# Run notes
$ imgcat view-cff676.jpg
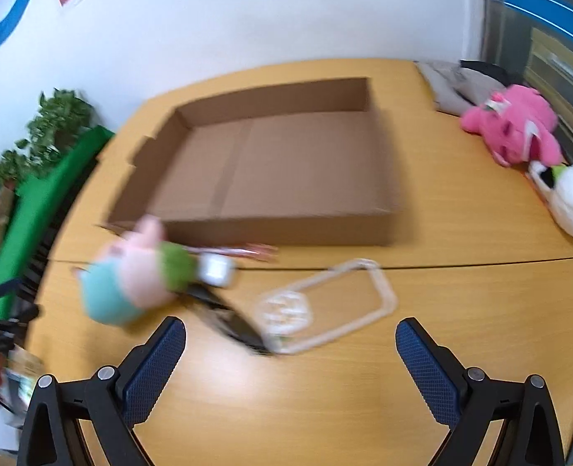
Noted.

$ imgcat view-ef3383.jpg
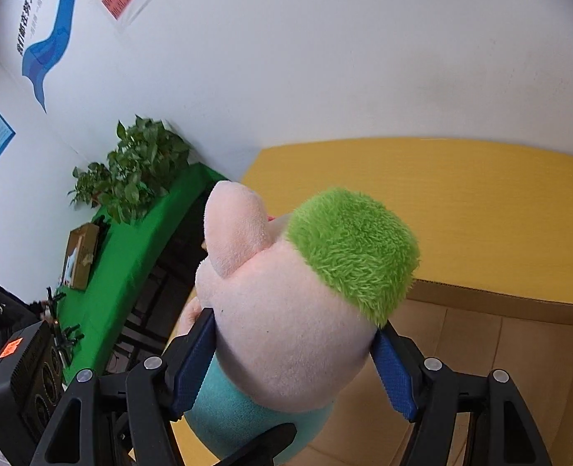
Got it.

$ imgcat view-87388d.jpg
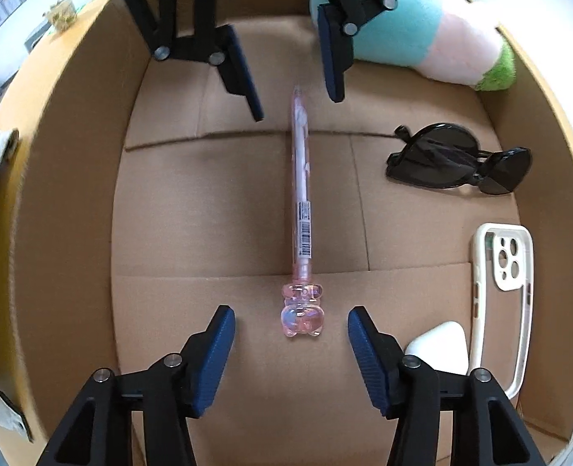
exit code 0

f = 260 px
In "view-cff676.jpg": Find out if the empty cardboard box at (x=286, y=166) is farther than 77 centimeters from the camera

No.

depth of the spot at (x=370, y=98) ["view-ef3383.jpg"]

51.0 centimeters.

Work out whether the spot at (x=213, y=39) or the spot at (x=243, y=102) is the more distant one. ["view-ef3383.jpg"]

The spot at (x=243, y=102).

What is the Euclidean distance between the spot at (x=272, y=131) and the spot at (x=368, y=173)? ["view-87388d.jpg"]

7.5 centimeters.

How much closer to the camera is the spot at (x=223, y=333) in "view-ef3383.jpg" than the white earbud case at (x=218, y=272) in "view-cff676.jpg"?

22.0 centimeters.

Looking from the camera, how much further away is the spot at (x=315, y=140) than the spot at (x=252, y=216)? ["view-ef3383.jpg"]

58.5 centimeters.

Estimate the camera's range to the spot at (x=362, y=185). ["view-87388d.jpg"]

17.1 centimeters.

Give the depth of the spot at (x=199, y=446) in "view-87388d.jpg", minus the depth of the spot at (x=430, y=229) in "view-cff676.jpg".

-18.2 centimeters.

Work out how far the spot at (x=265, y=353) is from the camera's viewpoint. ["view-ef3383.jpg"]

8.4 centimeters.

